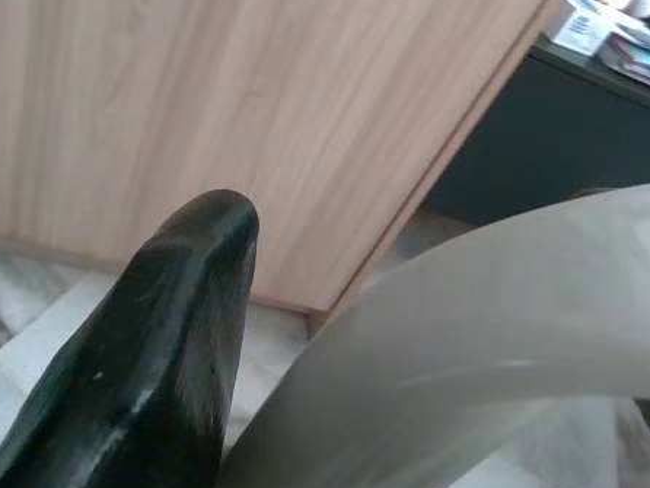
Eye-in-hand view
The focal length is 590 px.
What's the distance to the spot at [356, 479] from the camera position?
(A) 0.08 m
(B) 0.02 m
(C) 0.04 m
A
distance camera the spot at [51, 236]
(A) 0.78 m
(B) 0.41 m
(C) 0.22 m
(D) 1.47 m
A
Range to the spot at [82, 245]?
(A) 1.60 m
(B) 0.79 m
B
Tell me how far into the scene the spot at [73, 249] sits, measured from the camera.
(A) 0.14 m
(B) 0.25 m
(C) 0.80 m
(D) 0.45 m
C
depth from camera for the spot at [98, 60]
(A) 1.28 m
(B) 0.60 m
B
